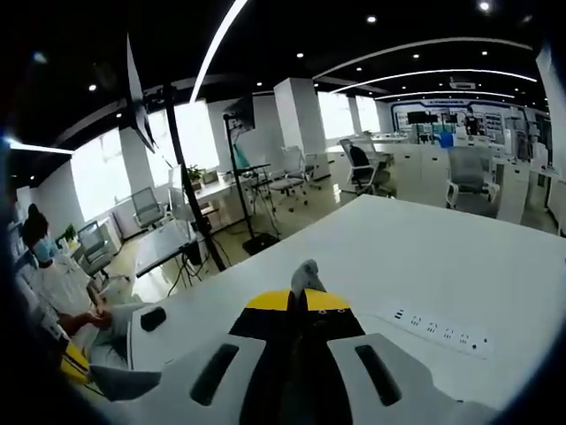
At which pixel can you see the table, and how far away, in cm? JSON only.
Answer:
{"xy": [424, 266], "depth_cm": 39.9}

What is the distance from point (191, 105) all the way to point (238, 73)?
1393mm

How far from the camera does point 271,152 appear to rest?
471.4cm

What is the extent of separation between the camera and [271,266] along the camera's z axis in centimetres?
56.0

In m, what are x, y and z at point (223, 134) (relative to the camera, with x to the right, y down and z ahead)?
(-1.727, -1.797, 4.157)

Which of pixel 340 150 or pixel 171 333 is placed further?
pixel 340 150

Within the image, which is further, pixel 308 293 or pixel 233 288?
pixel 233 288

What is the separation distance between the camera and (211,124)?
3956 mm

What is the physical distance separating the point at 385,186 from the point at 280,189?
1.592 meters

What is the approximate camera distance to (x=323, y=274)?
48.5 centimetres

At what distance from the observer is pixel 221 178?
9.475 ft

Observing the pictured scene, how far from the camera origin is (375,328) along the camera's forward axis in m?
0.290

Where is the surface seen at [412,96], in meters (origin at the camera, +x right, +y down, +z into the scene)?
(4.080, -3.773, 4.644)

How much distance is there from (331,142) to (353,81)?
7.090ft

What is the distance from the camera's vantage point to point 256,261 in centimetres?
59.7

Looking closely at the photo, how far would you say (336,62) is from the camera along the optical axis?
3.170 metres

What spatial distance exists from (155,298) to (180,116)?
12.854 feet

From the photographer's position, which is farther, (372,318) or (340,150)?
(340,150)
